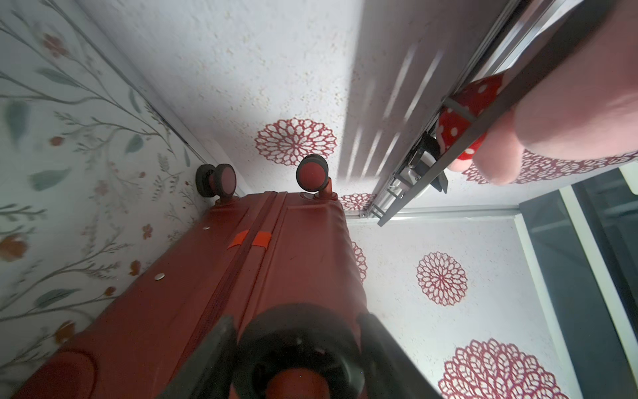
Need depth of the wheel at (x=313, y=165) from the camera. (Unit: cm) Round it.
34 cm

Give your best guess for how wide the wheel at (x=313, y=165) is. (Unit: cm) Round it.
5 cm

